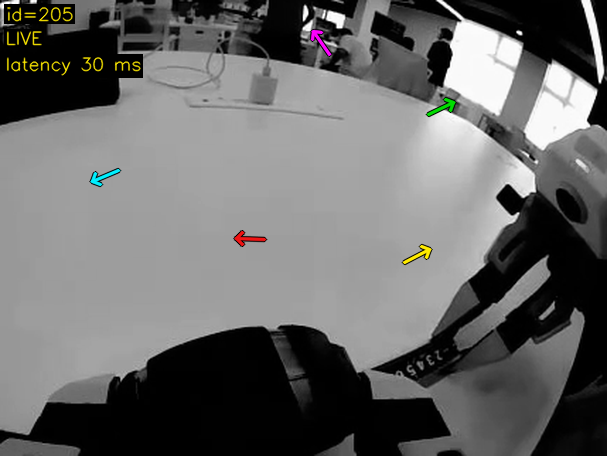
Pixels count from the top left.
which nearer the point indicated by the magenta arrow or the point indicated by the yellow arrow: point indicated by the yellow arrow
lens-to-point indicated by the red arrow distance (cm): 22
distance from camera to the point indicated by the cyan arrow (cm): 22
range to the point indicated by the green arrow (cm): 482
